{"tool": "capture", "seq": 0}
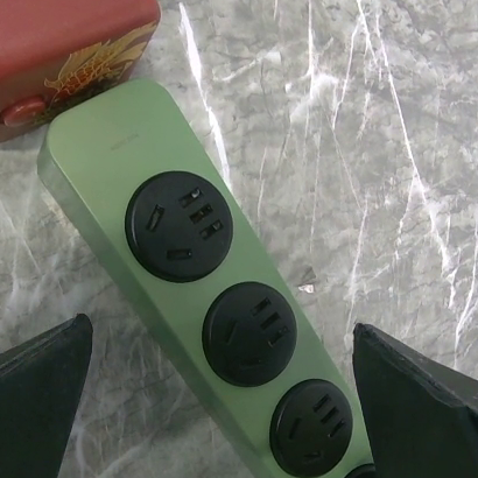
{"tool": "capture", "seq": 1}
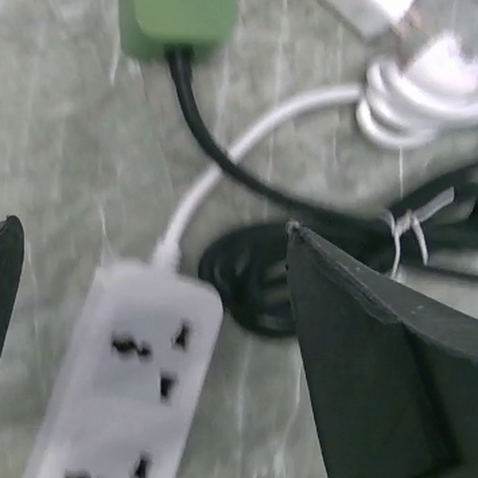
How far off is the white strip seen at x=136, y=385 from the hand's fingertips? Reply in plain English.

The Euclidean distance from the gripper fingertips to the white strip seen at x=136, y=385 is 7.9 centimeters.

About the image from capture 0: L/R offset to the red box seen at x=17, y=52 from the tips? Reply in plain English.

The left/right displacement of the red box seen at x=17, y=52 relative to the tool tip is 4.6 centimeters to the left.

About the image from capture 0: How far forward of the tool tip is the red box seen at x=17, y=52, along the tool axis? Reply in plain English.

Looking down the gripper's axis, the fingertips are behind the red box seen at x=17, y=52 by 2.6 centimeters.

